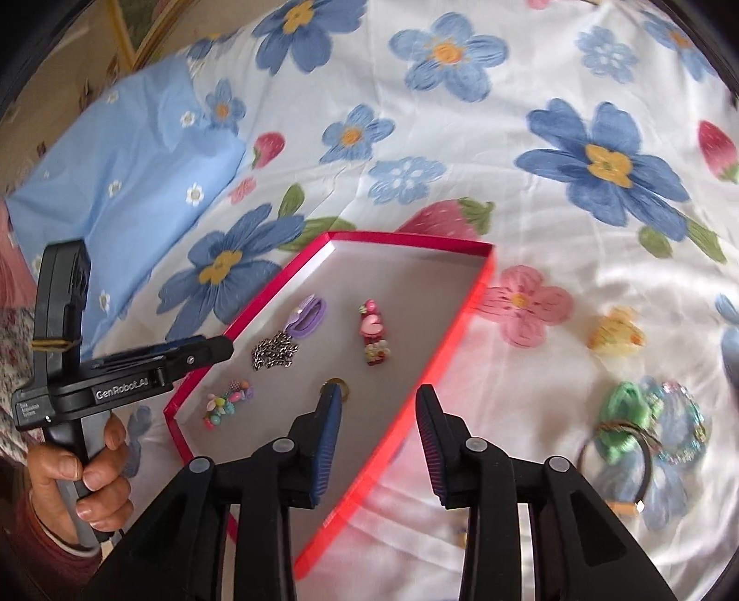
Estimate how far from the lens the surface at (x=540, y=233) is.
Somewhere near 242 millimetres.
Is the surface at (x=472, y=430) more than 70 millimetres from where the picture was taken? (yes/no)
yes
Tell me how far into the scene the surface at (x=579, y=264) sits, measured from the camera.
That's 204 millimetres.
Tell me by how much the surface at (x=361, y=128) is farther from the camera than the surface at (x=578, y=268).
Estimated 244 millimetres.
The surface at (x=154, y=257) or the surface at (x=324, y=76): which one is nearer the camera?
The nearer one is the surface at (x=324, y=76).
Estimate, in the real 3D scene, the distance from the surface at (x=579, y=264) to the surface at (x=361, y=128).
I get 418 millimetres.
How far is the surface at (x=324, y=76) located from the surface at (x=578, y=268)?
I'd say 516 millimetres.
